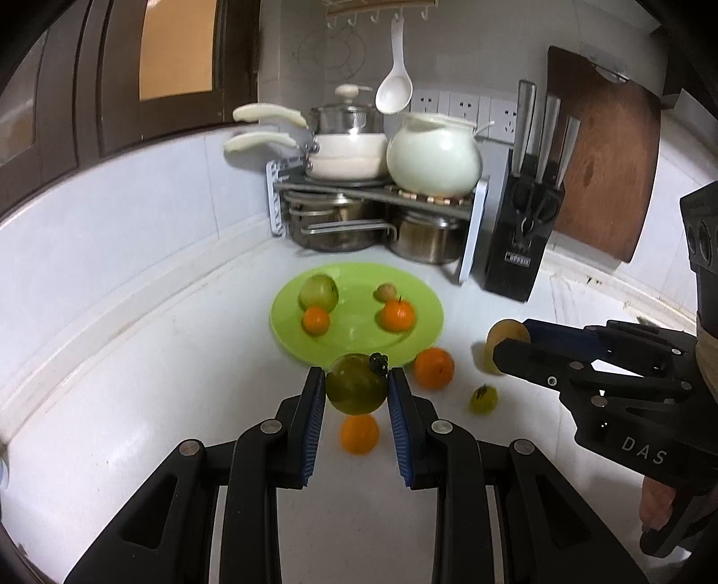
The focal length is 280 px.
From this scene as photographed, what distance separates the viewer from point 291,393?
268 mm

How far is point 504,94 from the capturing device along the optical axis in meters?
0.364

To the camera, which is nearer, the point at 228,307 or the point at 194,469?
the point at 194,469

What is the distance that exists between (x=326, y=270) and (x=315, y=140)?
0.244m

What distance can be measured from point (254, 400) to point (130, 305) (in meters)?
0.278

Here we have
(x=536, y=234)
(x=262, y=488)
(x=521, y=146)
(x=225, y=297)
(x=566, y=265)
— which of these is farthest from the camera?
(x=566, y=265)

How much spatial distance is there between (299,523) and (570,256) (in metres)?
0.660

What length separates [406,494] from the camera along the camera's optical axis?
7.26 inches

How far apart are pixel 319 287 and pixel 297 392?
0.133 metres

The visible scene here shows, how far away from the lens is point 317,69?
416 mm

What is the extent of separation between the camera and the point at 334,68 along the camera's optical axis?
416 mm

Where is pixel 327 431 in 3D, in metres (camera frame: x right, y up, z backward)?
(-0.026, -0.116, -0.234)

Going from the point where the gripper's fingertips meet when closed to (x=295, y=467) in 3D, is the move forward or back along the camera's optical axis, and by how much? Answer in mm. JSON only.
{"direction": "back", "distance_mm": 65}

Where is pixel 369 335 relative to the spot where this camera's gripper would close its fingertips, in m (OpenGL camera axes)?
(0.016, -0.002, -0.202)

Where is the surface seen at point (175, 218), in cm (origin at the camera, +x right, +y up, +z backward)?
(-30.1, 14.4, -37.2)

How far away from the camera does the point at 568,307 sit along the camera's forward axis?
0.395m

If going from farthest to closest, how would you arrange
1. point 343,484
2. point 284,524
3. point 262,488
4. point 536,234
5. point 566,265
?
point 566,265 > point 536,234 > point 343,484 > point 284,524 > point 262,488

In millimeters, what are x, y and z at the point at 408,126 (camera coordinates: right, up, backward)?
(77, 261, -339)

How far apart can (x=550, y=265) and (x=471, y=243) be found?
0.282 m

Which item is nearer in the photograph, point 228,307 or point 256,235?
point 228,307

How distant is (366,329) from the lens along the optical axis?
343mm

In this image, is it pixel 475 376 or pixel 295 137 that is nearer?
pixel 475 376

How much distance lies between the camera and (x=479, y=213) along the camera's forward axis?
343 mm

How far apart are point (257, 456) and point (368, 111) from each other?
515 mm

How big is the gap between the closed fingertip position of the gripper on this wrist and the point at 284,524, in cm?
15.0

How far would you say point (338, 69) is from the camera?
0.418 metres

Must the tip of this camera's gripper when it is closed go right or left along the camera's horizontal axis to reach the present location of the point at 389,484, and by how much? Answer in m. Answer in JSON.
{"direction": "right", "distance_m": 0.028}
